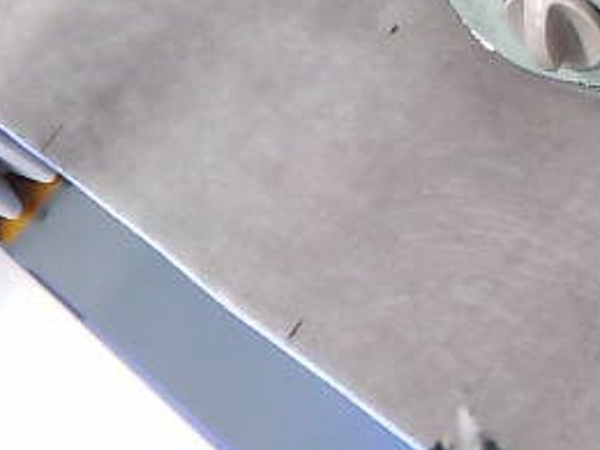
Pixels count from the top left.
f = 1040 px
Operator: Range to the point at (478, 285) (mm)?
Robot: The distance from the camera to the point at (478, 285) is 419 mm.
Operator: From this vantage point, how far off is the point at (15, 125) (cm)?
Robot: Looking through the camera, the point at (15, 125) is about 62.7 cm away.
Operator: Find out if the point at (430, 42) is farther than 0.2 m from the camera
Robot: Yes.
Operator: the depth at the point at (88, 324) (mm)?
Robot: In this image, the depth of the point at (88, 324) is roughly 539 mm.
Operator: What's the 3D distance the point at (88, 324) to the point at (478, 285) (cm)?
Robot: In the real scene, the point at (88, 324) and the point at (478, 285) are separated by 21.4 cm, point to point.
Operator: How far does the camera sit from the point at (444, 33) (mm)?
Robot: Along the camera's viewing axis, the point at (444, 33) is 490 mm out.
